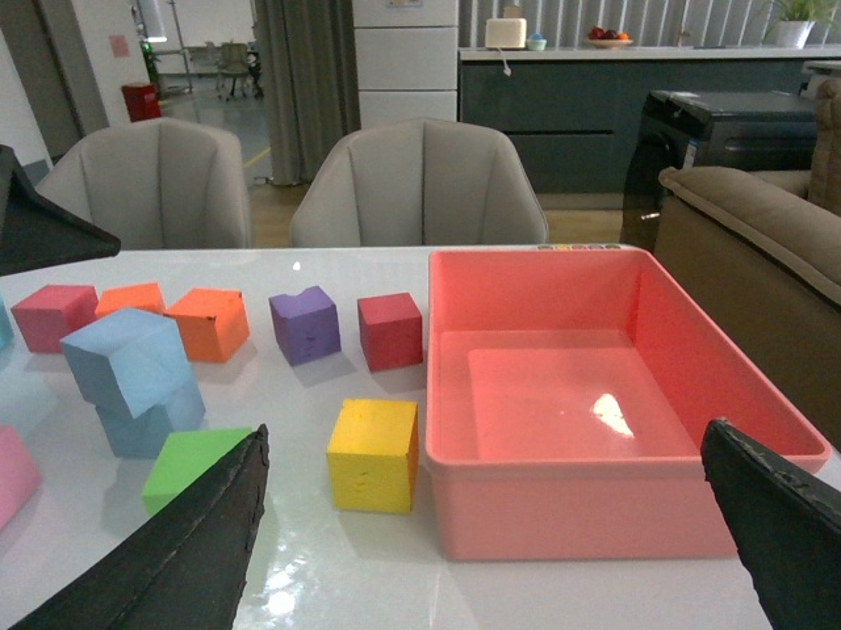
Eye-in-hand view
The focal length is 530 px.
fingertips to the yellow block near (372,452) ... Left 1.7in, down 7.8in, forward 7.9in.
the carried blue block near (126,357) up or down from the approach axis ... Down.
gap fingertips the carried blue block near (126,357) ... 14.6in.
